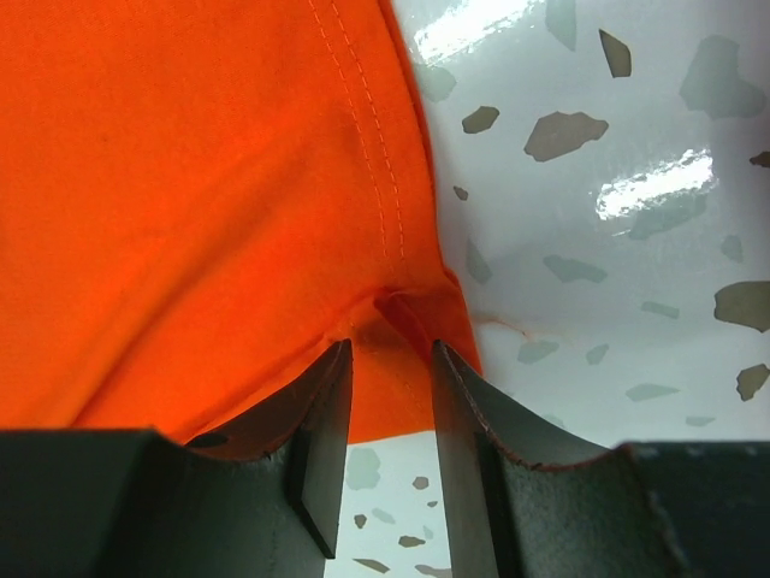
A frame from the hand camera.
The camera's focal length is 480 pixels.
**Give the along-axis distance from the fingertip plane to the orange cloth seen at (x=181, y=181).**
5.3 cm

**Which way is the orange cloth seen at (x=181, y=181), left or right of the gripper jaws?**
Left

